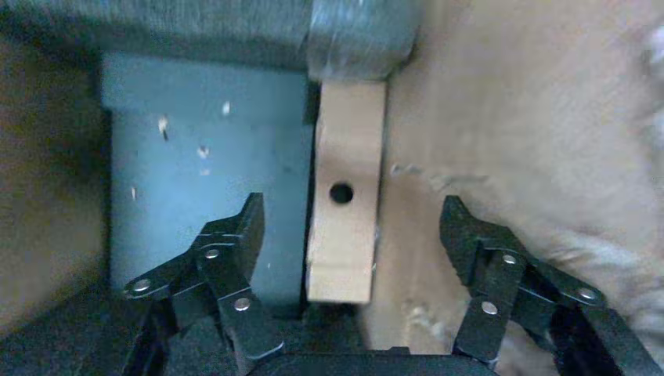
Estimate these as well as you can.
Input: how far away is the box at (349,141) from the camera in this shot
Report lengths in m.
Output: It's 0.241m away.
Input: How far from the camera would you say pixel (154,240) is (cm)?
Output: 29.4cm or so.
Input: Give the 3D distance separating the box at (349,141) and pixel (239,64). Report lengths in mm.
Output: Looks like 99mm.
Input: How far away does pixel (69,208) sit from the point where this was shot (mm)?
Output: Roughly 284mm.
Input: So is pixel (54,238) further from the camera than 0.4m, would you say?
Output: Nope
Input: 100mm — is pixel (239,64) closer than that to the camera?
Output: Nope
